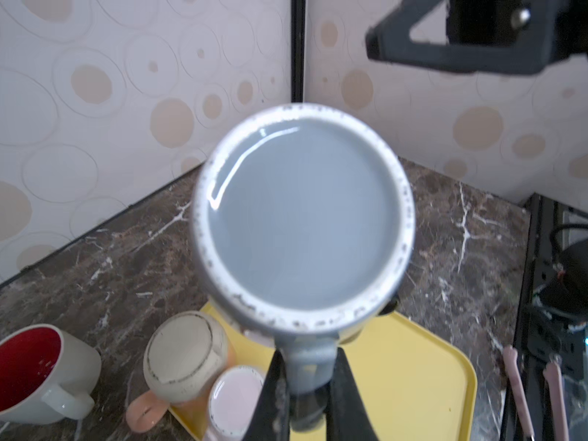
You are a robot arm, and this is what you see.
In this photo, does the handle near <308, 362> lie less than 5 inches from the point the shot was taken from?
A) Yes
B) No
A
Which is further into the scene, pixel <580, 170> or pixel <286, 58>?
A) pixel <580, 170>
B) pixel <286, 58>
B
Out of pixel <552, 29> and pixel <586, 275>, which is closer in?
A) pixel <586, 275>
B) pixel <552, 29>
B
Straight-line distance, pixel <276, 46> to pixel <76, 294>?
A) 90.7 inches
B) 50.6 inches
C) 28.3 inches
C
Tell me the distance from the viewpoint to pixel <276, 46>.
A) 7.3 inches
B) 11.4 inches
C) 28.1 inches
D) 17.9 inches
C
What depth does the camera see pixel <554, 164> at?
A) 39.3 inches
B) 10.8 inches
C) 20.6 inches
C
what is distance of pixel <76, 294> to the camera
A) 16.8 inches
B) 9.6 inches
A
